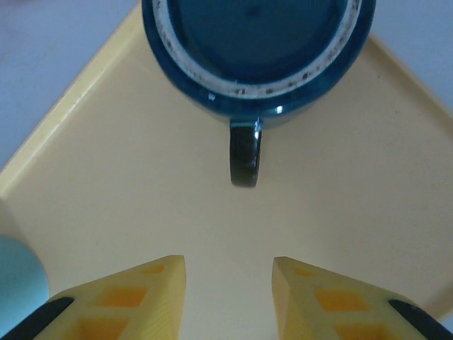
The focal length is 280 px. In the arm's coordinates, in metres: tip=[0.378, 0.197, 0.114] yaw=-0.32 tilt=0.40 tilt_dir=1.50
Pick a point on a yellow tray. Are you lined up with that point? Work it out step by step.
Yellow tray: at (141, 177)
Where the gripper would land: (243, 208)
Error right in the picture ≈ -0.071 m
Error up in the picture ≈ 0.020 m
Picture right, in the arm's axes = (cos(yaw), sin(yaw)) = (cos(-0.32), sin(-0.32)) = (0.949, -0.315)
Picture up, in the arm's axes = (-sin(yaw), cos(yaw)) = (0.315, 0.949)
Move = error right * picture right + error up * picture up = -0.071 * (0.949, -0.315) + 0.020 * (0.315, 0.949) = (-0.061, 0.041) m
Goal = tip + move = (0.378, 0.197) + (-0.061, 0.041) = (0.317, 0.238) m
Distance to move = sqrt((-0.061)^2 + 0.041^2) = 0.073 m
Lined up (within 0.02 m)? 0.073 >= 0.02, so no
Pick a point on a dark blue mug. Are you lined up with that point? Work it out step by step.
Dark blue mug: at (255, 35)
Where the gripper would land: (243, 208)
Error right in the picture ≈ 0.009 m
Error up in the picture ≈ 0.081 m
Picture right, in the arm's axes = (cos(yaw), sin(yaw)) = (cos(-0.32), sin(-0.32)) = (0.949, -0.315)
Picture up, in the arm's axes = (-sin(yaw), cos(yaw)) = (0.315, 0.949)
Move = error right * picture right + error up * picture up = 0.009 * (0.949, -0.315) + 0.081 * (0.315, 0.949) = (0.034, 0.074) m
Goal = tip + move = (0.378, 0.197) + (0.034, 0.074) = (0.412, 0.271) m
Distance to move = sqrt(0.034^2 + 0.074^2) = 0.081 m
Lined up (within 0.02 m)? 0.081 >= 0.02, so no
